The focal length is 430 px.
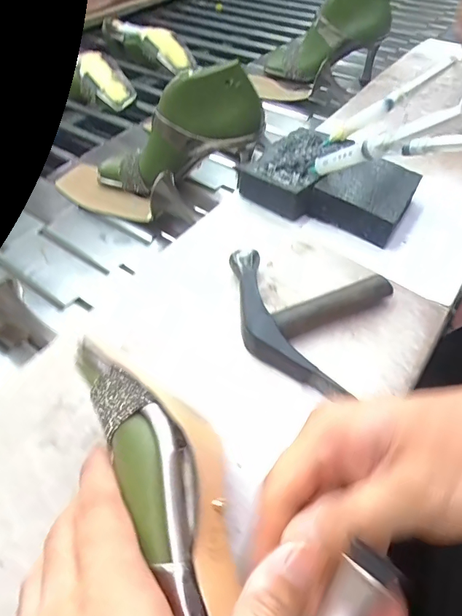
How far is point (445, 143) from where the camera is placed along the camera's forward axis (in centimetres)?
38.0

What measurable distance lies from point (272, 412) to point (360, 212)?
0.216 meters

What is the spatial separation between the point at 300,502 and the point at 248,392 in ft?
0.403

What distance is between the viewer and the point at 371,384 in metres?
0.318

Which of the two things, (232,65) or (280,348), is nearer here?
(280,348)

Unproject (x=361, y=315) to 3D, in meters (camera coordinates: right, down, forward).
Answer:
(0.110, 0.006, 0.360)

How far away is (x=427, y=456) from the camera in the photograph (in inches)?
7.33

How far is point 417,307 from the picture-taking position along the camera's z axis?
369 millimetres

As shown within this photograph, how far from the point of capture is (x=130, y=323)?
1.381ft

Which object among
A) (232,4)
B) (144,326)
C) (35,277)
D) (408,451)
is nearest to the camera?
(408,451)

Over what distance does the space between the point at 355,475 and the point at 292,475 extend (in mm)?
30

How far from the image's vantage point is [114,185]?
22.50 inches

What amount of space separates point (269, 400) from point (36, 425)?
6.51 inches

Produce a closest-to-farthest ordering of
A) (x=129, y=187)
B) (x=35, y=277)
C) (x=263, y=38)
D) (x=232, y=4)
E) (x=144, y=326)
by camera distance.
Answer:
(x=144, y=326)
(x=35, y=277)
(x=129, y=187)
(x=263, y=38)
(x=232, y=4)

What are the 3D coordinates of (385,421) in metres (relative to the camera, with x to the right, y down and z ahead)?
(0.073, 0.054, 0.200)

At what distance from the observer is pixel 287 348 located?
31.3 centimetres

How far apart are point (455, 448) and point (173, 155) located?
453mm

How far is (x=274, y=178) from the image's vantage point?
44.2cm

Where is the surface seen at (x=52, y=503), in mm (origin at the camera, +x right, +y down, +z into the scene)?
(-110, 120, 262)

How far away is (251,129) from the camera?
1.654 ft

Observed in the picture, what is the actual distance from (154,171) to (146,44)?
0.458 m

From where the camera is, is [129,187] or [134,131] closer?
[129,187]

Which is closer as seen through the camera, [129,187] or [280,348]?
[280,348]
